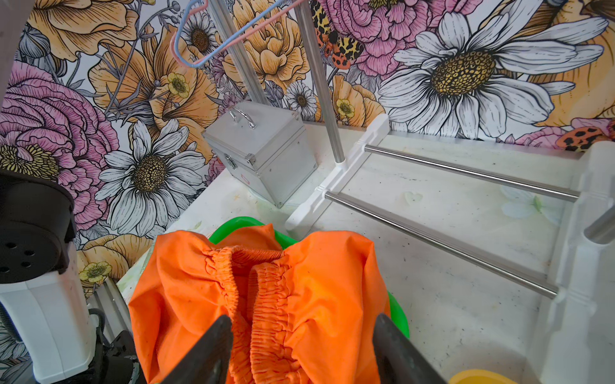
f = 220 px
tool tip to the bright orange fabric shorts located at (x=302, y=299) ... 18cm
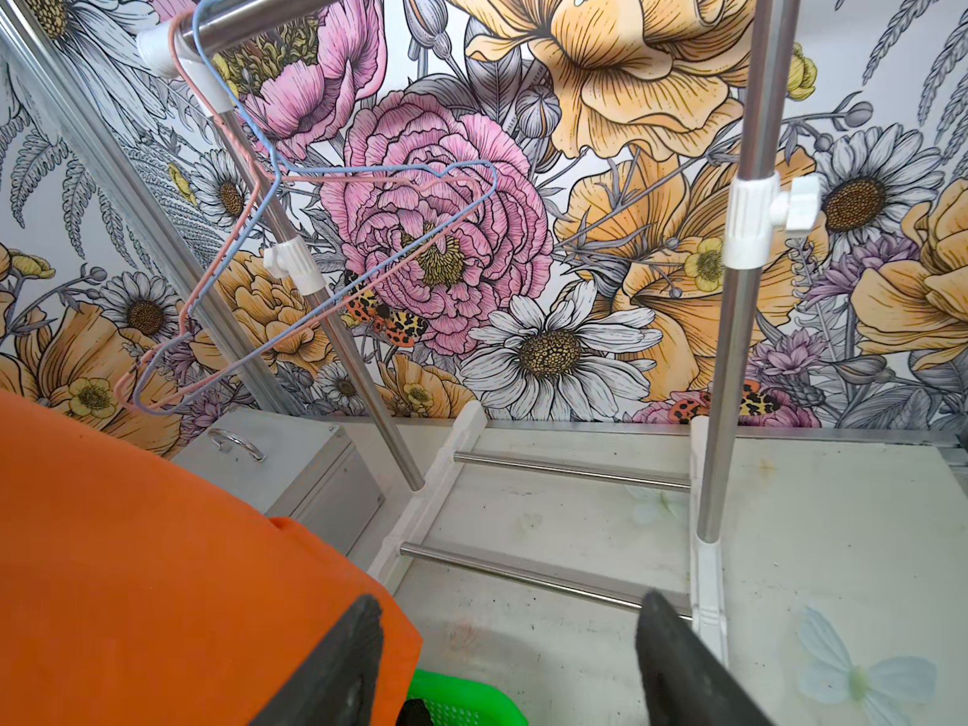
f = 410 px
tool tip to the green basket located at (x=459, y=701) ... 35cm
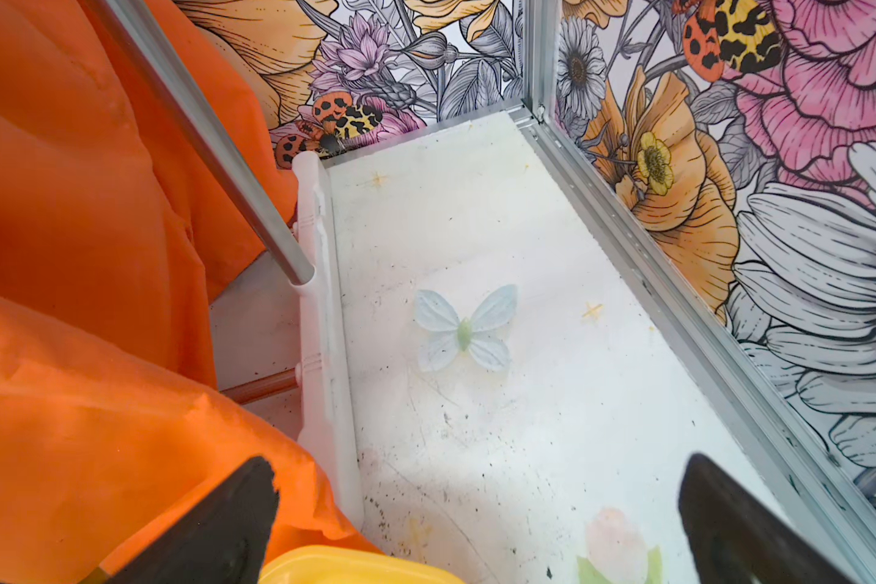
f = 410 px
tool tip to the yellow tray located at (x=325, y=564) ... 22cm
